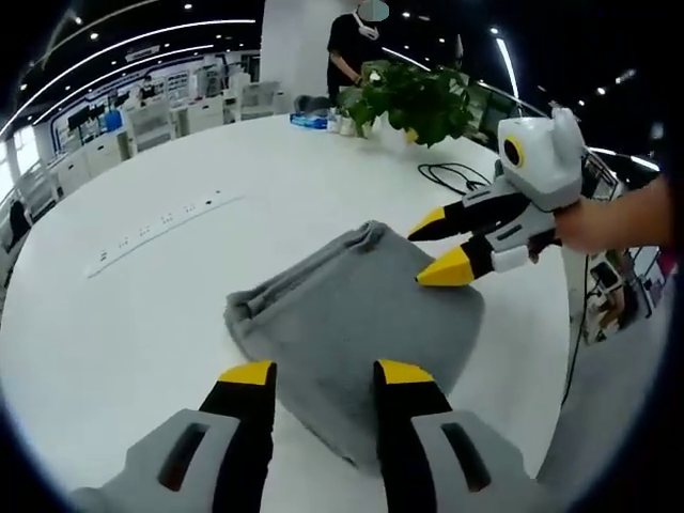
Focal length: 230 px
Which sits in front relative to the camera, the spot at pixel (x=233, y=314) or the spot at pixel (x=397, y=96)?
the spot at pixel (x=233, y=314)
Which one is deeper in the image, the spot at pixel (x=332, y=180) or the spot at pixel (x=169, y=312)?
the spot at pixel (x=332, y=180)
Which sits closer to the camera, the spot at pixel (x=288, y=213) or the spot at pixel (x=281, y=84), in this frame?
the spot at pixel (x=288, y=213)
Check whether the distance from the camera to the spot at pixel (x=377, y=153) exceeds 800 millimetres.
no
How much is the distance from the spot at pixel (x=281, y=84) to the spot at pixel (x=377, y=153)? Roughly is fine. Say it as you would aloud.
two thousand seven hundred twenty-five millimetres
